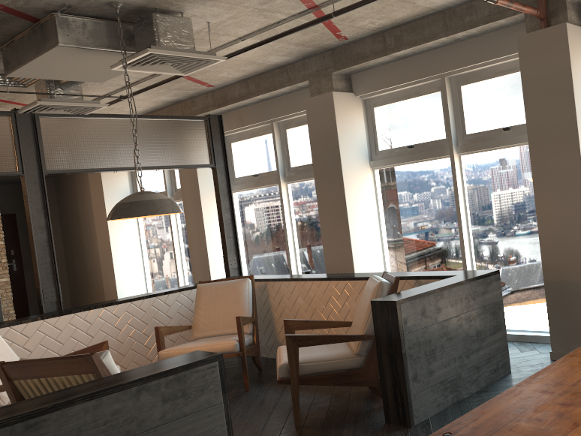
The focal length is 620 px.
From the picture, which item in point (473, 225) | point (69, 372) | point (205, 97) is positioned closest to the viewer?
point (69, 372)

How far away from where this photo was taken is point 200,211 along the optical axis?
29.4ft

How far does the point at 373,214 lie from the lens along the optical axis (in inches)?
272

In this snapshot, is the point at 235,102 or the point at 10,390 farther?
the point at 235,102

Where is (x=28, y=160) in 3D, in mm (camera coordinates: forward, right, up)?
(7027, -2396, 554)

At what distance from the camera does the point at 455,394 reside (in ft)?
13.9

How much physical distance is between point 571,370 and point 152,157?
632 centimetres

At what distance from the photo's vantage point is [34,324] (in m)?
6.21

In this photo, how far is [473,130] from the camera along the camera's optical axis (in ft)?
19.3

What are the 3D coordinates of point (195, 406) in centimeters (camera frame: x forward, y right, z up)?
(315, -41, -87)

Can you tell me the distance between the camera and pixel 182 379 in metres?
3.12

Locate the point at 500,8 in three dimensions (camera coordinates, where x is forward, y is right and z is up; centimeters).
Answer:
(498, 170, 177)

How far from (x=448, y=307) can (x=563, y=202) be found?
1298 mm

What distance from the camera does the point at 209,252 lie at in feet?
29.3

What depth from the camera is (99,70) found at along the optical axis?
19.8ft

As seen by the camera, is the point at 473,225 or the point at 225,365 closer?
the point at 473,225

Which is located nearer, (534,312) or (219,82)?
(534,312)

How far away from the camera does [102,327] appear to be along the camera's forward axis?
6.52m

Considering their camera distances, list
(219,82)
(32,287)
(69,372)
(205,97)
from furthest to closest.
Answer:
(32,287)
(205,97)
(219,82)
(69,372)

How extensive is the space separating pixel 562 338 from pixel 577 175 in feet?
4.41

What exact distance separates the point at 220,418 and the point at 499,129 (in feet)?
12.2

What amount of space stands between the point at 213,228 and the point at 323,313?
330 centimetres

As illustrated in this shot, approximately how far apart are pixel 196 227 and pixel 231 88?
78.4 inches
